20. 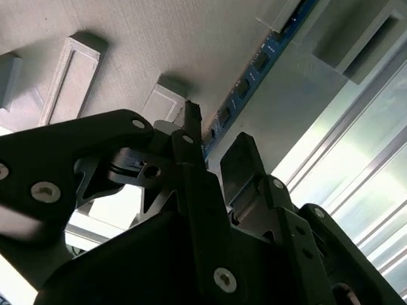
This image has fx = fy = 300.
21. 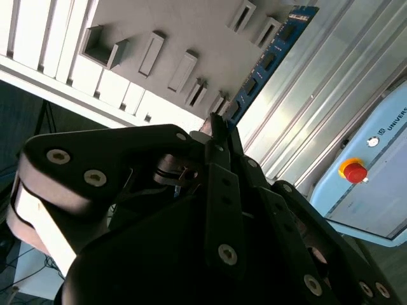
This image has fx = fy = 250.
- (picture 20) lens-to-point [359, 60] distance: 13.8 cm
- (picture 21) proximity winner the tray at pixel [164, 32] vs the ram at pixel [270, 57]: the ram
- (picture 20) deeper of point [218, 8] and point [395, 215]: point [395, 215]
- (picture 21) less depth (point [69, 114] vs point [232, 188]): point [232, 188]
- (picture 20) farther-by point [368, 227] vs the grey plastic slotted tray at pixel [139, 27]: 8.0 cm
